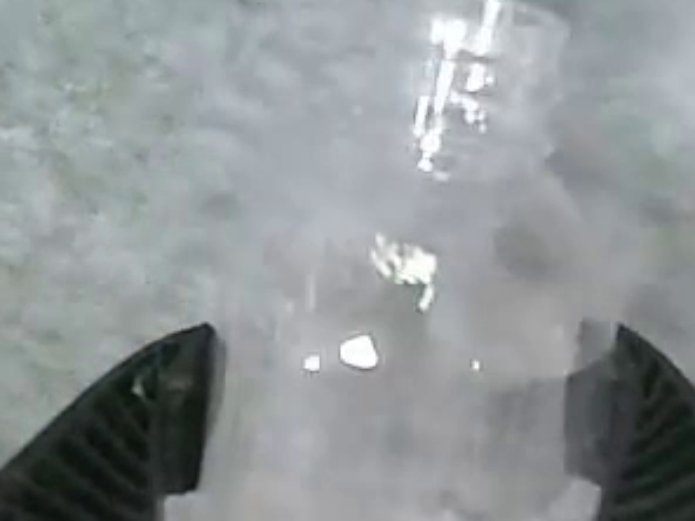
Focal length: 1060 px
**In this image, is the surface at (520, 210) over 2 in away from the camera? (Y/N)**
Y

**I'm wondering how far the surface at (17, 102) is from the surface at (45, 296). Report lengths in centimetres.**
About 2.9 cm.

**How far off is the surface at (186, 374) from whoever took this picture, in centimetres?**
Looks like 11.7 cm.

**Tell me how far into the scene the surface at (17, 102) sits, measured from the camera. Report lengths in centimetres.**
Maybe 13.1 cm.

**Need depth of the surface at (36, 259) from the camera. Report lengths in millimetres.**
About 143 mm from the camera.

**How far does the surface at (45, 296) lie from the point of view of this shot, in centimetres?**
Around 14.6 cm.

